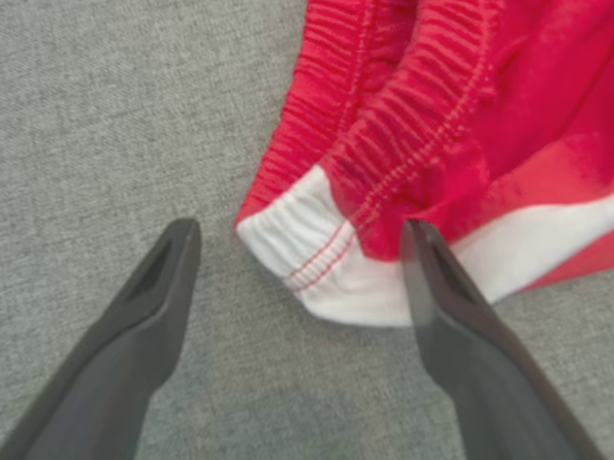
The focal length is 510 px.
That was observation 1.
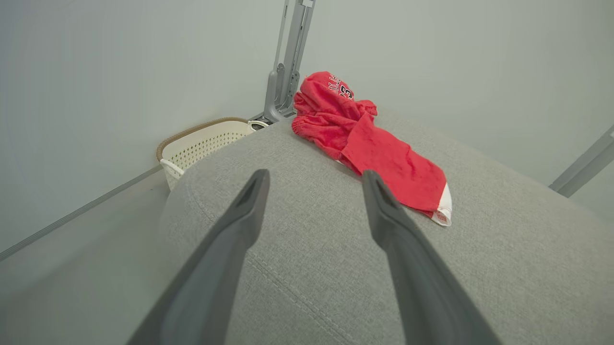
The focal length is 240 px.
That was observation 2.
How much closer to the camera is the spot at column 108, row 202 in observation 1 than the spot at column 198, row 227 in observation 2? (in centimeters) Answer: 11.3
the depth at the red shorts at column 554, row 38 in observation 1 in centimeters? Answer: 10.6
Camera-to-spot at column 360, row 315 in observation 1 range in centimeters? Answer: 10.3
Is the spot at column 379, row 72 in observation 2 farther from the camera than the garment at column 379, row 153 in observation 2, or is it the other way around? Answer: spot at column 379, row 72 in observation 2
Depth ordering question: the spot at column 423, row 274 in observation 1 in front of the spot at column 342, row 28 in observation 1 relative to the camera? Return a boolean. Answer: true
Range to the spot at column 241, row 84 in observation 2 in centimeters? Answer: 75.1
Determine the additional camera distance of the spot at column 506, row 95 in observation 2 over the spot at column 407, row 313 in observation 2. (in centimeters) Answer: 60.0
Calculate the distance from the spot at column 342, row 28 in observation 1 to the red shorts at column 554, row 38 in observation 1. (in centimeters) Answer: 4.6
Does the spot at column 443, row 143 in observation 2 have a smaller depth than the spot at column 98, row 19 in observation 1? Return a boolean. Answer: false
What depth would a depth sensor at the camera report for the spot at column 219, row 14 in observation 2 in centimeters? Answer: 55.5
